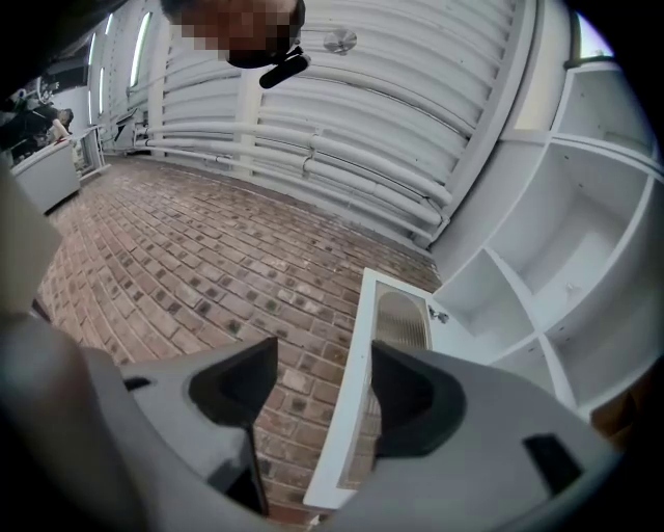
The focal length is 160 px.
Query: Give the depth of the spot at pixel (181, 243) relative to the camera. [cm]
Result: About 53.2 centimeters from the camera.
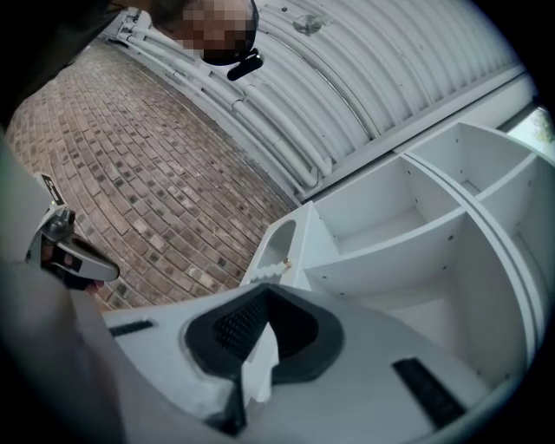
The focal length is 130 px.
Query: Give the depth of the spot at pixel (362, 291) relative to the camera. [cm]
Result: About 31.9 centimeters from the camera.
